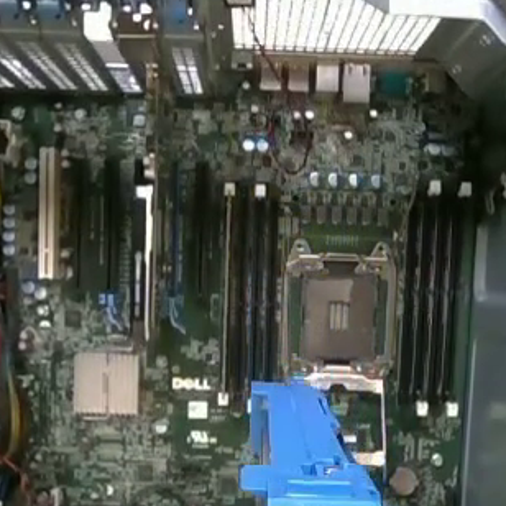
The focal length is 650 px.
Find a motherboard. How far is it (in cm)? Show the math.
Pixel: (202, 250)
Endpoints: (20, 296), (465, 296)
Apparent size = 465 − 20 = 445 px
Actual size ≈ 30.7 cm
Distance = focal length × actual size ÷ apparent size = 650 × 30.7 ÷ 445 = 44.8 cm
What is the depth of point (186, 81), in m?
0.402
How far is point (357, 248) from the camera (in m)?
0.448
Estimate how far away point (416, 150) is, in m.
0.443
